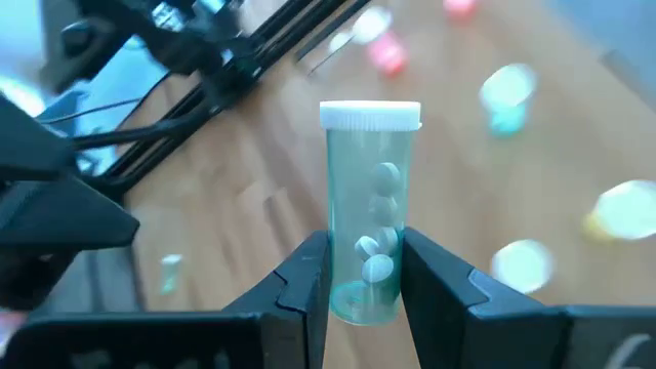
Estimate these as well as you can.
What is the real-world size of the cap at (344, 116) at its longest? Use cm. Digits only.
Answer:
2.7
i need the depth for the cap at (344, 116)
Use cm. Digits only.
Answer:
8.7
